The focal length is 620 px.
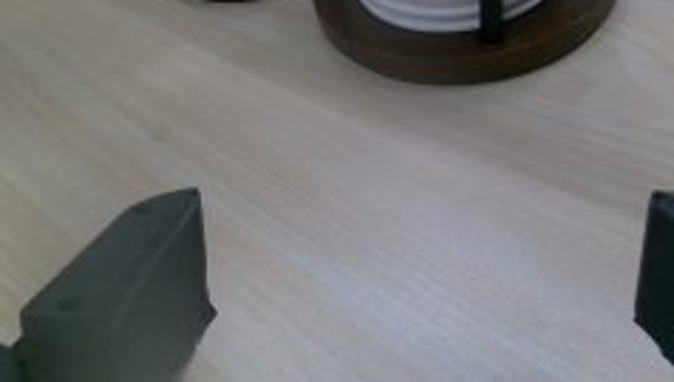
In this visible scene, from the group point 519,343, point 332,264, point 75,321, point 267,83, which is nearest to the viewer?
point 75,321

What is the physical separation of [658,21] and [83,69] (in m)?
0.207

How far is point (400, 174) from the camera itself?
17.7 cm

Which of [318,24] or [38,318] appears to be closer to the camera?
[38,318]

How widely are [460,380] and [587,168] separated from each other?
6.8 cm

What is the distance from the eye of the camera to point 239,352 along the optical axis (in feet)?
0.508

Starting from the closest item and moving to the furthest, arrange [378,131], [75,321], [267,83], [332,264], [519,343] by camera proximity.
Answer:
1. [75,321]
2. [519,343]
3. [332,264]
4. [378,131]
5. [267,83]

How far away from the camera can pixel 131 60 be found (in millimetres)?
239

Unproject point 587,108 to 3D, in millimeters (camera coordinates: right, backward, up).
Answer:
(73, -175, 24)

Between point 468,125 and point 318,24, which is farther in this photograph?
point 318,24

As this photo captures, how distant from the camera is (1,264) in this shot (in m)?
0.191

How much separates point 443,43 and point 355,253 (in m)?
0.071

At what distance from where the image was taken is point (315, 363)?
148mm

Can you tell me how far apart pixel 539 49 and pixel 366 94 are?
0.055m

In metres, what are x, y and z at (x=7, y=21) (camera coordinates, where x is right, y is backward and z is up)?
(-0.146, -0.278, 0.075)

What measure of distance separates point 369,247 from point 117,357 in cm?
10.3

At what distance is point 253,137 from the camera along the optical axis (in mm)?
199

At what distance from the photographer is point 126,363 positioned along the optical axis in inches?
2.71

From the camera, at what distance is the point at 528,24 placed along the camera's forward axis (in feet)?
0.607

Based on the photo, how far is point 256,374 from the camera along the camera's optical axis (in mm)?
150

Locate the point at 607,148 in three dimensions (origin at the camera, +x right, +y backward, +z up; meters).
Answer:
(0.075, -0.165, 0.012)

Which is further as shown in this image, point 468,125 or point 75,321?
point 468,125
